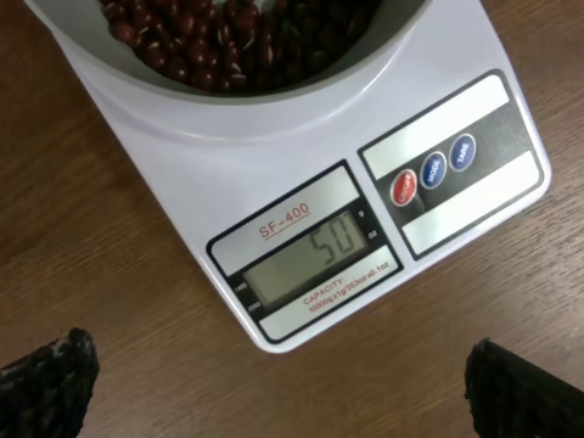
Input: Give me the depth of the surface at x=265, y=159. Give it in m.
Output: 0.158 metres
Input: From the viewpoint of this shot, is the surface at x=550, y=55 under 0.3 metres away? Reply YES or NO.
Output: YES
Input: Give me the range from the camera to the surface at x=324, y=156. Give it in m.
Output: 0.161 metres
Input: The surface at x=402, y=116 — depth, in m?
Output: 0.161 metres
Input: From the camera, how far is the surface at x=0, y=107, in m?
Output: 0.174 metres
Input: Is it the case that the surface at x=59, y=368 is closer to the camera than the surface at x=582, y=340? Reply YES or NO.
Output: YES
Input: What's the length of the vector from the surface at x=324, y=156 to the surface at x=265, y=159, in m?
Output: 0.024 metres
